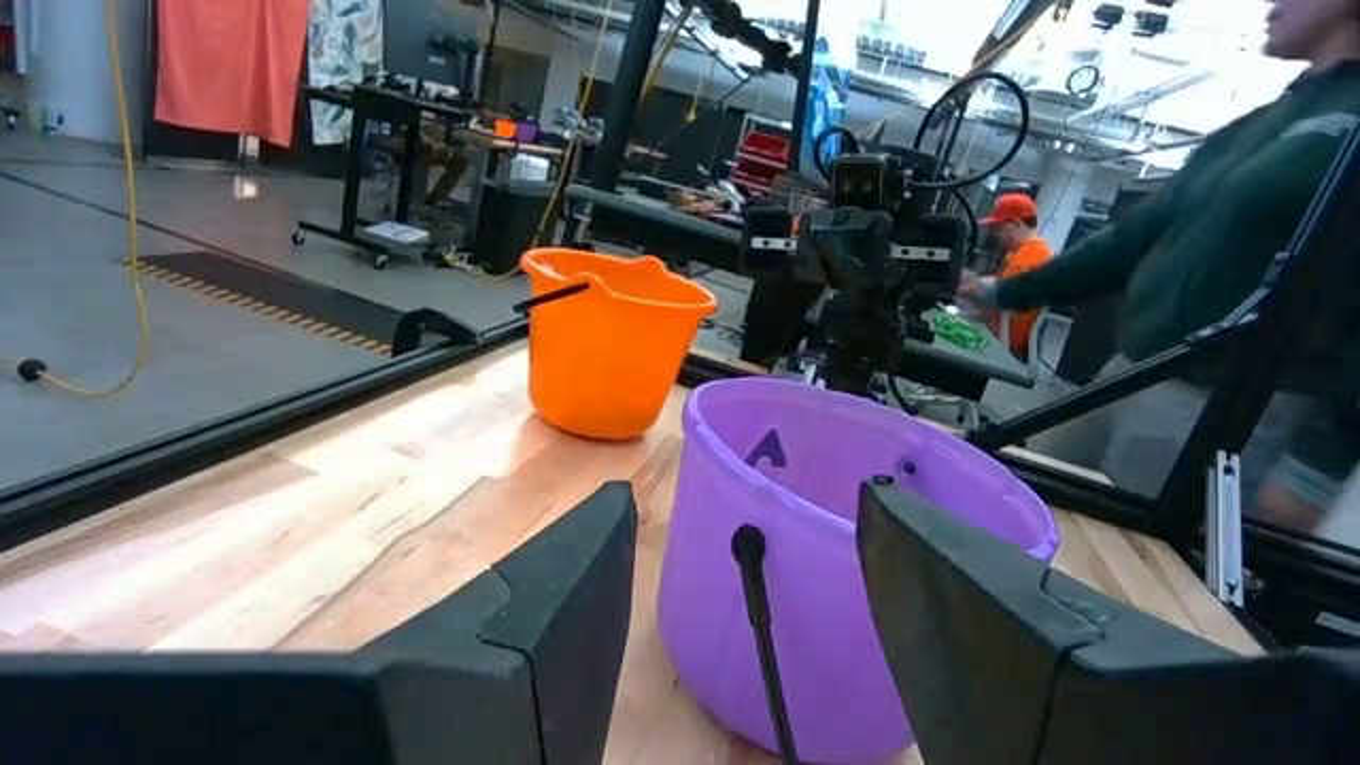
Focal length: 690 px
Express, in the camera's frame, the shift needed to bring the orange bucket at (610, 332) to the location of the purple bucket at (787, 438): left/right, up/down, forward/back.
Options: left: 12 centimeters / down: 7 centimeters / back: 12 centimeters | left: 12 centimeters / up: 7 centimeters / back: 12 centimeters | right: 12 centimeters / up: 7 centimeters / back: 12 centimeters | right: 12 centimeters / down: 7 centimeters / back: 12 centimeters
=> right: 12 centimeters / down: 7 centimeters / back: 12 centimeters
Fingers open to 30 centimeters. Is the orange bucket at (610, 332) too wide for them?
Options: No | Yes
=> No
